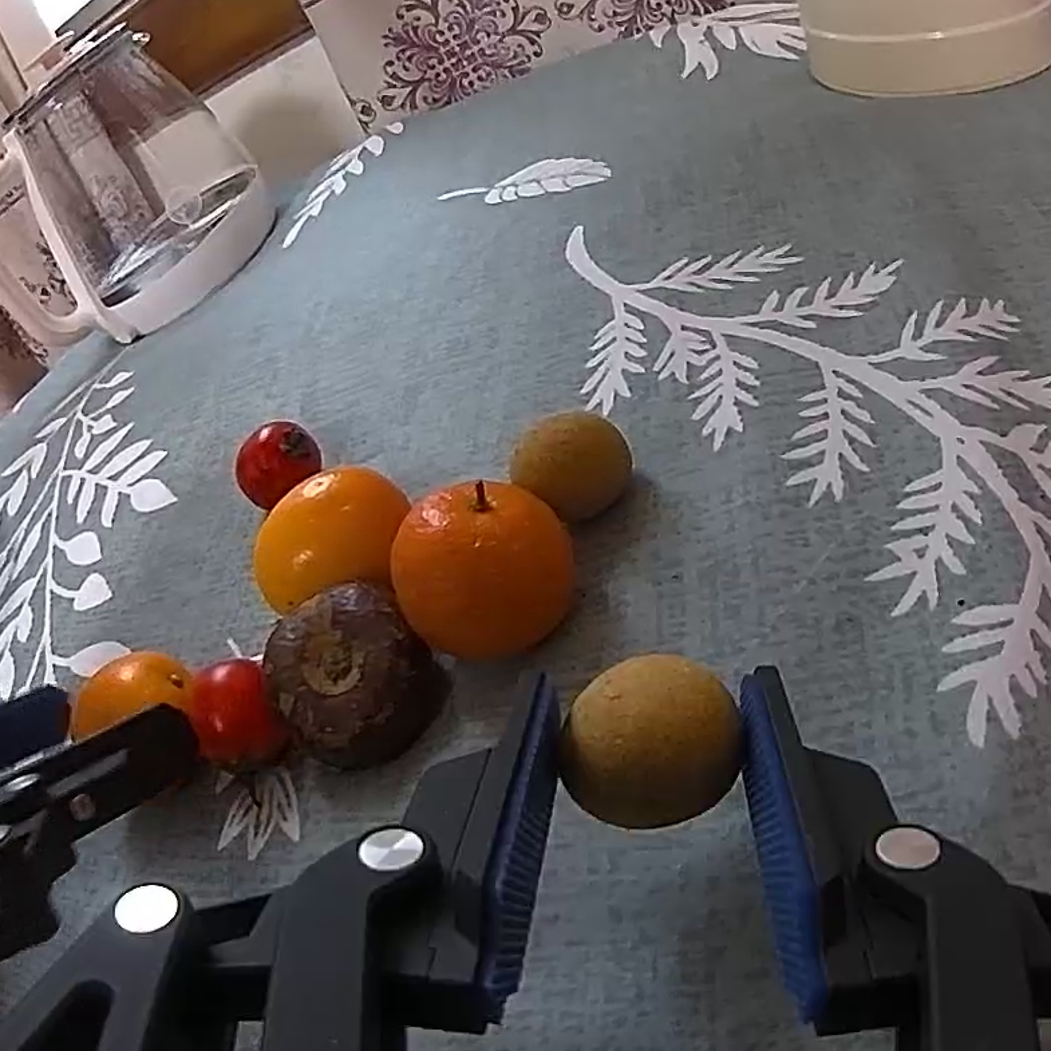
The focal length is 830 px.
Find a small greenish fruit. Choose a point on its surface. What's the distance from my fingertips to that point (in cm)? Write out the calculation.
Where the fingertips would meet: at (656, 710), depth ≈ 12.9 cm
Small greenish fruit: at (573, 467), depth ≈ 18.9 cm
Forward = object depth - fingertip depth = 18.9 - 12.9 = 6.0 cm
Right of the fingertips ≈ -1.9 cm
Down from the fingertips ≈ -4.0 cm
Straight-line distance = √(forward² + right² + down²) = √(6.0² + (-1.9)² + (-4.0)²) = 7.5 cm
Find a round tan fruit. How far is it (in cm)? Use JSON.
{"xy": [651, 739], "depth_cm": 10.9}
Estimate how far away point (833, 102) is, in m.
0.337
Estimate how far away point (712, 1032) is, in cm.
10.9
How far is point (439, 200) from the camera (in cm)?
39.6
